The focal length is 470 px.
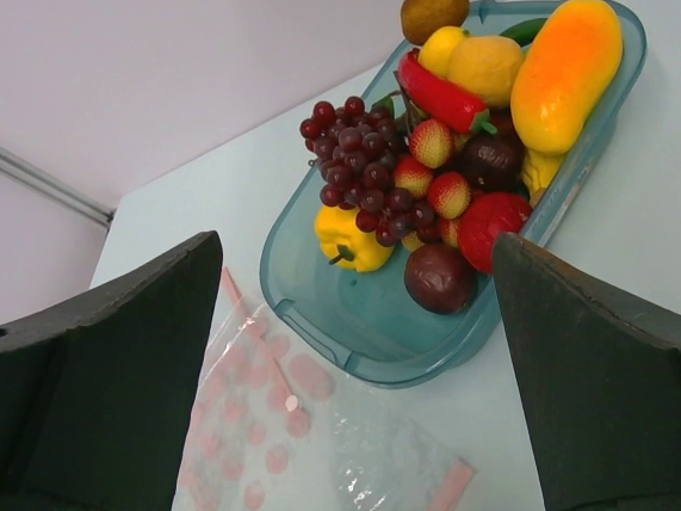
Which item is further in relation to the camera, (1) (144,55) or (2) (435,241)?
(1) (144,55)

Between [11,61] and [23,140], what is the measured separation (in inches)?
7.35

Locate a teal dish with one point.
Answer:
(366,348)

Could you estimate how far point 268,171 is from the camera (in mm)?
737

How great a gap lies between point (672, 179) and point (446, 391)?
267 millimetres

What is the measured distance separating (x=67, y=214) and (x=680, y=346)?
1065 millimetres

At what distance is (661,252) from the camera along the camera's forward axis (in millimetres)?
356

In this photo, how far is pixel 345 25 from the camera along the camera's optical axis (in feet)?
1.838

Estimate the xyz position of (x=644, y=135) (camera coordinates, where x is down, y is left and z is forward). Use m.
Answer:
(-0.112, -0.285, 0.412)

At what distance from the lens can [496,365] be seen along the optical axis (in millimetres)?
381

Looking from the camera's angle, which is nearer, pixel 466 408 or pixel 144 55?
pixel 466 408

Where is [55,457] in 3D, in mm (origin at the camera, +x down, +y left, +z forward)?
(33, 46, 74)

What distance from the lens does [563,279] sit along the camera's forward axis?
10.0cm

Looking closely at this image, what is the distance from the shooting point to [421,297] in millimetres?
391

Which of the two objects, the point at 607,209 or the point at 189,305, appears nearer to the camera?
the point at 189,305

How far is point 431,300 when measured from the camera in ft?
1.261

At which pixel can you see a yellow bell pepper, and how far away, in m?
(346, 239), 0.456 m

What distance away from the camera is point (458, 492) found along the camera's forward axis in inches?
13.73

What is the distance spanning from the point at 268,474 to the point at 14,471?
42.1 centimetres

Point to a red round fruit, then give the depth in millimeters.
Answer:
(491, 222), 351 millimeters
